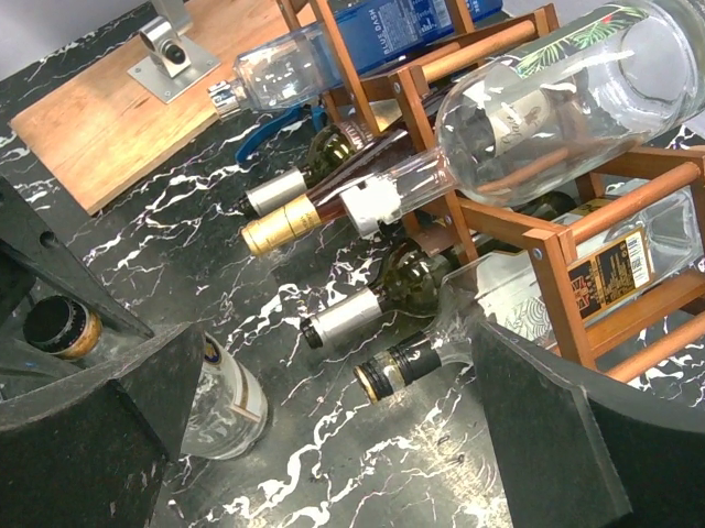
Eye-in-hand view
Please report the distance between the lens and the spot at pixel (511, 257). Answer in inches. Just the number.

13.4

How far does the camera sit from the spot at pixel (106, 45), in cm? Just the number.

72.6

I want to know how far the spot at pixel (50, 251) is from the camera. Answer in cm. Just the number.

23.3

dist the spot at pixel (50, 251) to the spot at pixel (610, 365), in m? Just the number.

0.474

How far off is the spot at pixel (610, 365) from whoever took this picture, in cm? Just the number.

46.3

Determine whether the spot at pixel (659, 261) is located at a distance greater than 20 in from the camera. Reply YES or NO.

NO

